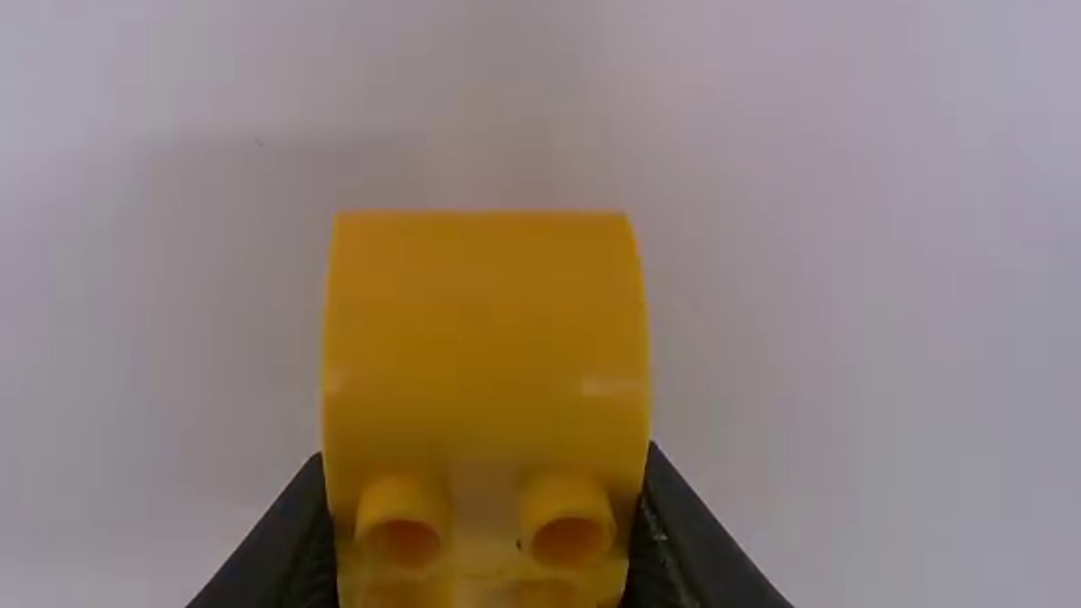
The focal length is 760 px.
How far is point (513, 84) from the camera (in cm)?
10.8
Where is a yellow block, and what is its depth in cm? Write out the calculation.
Pixel: (485, 336)
Endpoints: (324, 442), (647, 442)
Size in pixels = 647 - 324 = 323 px
Physical size ~ 3.3 cm
Depth = focal length * physical size / size in pixels = 760 * 3.3 / 323 = 7.8 cm
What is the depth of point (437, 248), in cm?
8.3
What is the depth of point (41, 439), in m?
0.130
